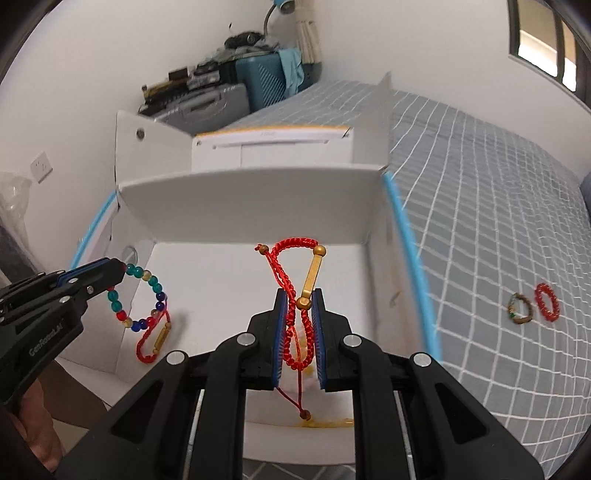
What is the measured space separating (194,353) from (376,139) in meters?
0.324

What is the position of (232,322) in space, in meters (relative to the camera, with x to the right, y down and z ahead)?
(-0.079, 0.094, 0.238)

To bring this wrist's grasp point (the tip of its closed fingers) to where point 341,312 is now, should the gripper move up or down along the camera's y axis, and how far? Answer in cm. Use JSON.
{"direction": "down", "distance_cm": 4.3}

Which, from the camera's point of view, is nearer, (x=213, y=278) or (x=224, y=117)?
(x=213, y=278)

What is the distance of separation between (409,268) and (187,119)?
0.809 meters

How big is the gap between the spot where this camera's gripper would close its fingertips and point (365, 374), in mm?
74

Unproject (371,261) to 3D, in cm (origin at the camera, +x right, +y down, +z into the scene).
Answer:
(8.5, 2.5, 26.7)

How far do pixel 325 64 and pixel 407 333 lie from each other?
1336mm

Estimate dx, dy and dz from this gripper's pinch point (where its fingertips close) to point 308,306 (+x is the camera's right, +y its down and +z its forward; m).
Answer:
(0.003, -0.001, -0.010)

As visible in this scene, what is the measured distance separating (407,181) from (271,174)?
34.0 cm

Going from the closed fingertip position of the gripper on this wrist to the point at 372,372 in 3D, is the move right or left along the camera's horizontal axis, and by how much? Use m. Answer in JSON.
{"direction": "right", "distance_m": 0.020}

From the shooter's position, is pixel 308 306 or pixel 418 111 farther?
pixel 418 111

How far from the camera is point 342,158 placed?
419 mm

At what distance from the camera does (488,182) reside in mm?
443

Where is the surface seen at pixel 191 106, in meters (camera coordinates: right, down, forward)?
(-0.389, -0.472, 0.632)

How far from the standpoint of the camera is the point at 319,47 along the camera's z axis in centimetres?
86.6

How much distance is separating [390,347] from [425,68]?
115.5 cm

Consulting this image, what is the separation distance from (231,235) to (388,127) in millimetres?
231

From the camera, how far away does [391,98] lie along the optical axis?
19.4cm

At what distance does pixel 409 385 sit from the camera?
0.058 metres

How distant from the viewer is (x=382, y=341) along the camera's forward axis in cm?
19.9

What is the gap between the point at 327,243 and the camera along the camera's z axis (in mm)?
296

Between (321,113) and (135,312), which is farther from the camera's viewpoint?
(321,113)

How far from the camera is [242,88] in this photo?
754 mm

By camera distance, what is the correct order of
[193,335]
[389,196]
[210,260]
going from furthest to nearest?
[210,260] > [193,335] > [389,196]

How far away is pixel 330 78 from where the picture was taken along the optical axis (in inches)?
40.49

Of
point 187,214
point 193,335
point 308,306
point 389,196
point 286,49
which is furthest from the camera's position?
point 286,49
